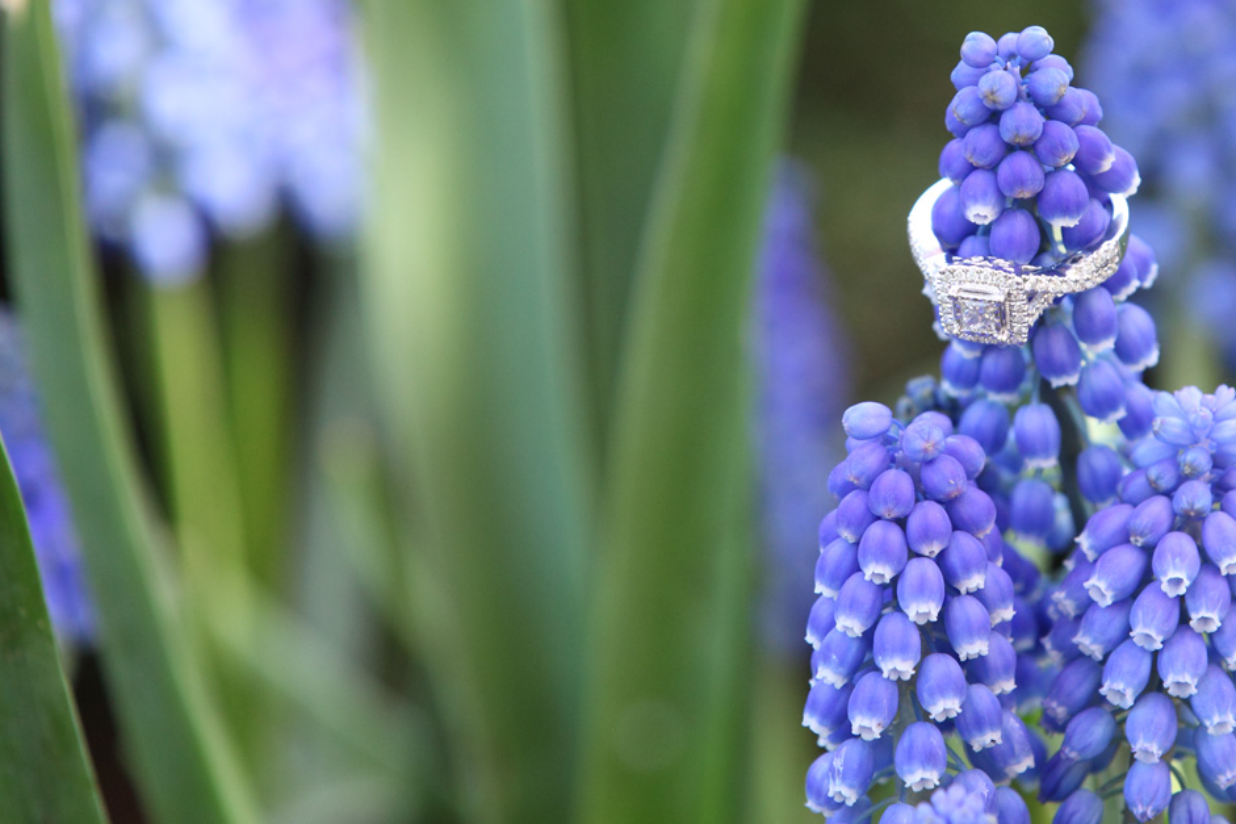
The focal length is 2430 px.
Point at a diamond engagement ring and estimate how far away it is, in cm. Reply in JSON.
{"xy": [1004, 283], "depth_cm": 22.9}
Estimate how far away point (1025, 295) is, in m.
0.23
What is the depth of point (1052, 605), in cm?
23.8
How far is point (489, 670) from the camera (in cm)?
35.3
